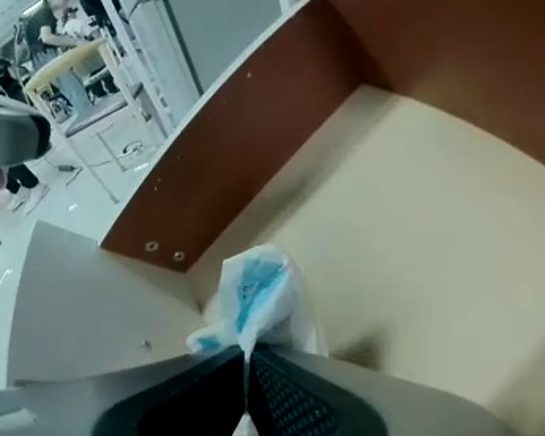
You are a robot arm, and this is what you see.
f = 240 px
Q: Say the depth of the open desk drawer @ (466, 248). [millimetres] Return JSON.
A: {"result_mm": 126}
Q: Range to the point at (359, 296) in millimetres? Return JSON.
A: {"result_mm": 152}
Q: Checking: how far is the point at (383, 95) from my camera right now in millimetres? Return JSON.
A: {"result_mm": 199}
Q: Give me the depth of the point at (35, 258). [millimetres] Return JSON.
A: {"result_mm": 118}
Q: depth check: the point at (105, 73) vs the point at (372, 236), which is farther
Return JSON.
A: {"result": "point at (105, 73)"}
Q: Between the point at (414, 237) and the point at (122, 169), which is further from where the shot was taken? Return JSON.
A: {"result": "point at (122, 169)"}
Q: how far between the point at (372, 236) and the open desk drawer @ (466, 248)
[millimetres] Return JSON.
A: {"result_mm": 62}
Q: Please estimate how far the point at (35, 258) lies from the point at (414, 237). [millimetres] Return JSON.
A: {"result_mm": 258}
